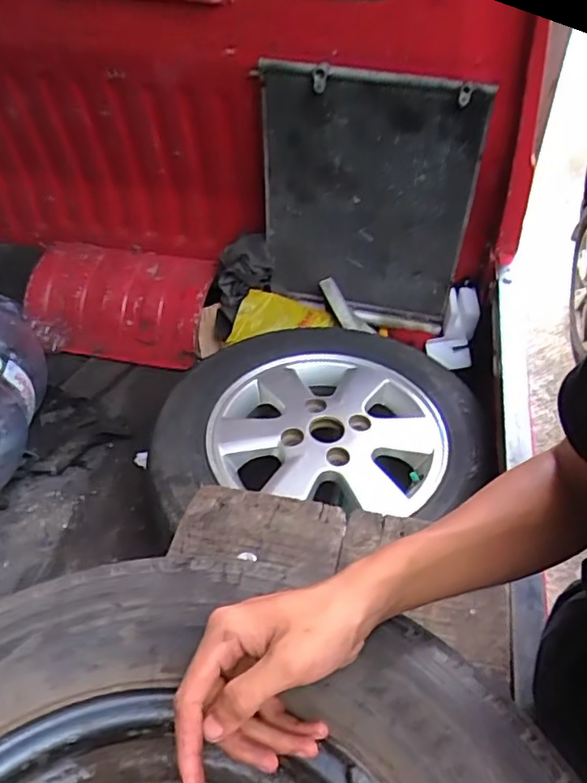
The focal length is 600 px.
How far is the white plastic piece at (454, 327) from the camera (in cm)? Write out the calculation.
Opposite edges: (466, 283), (450, 371)
True size ≈ 18.0 cm
Size in the image = √((466 − 450)² + (371 − 283)²) = 89 px
Distance from the camera = focal length × true size / size in the image = 600 × 18.0 / 89 = 121.3 cm
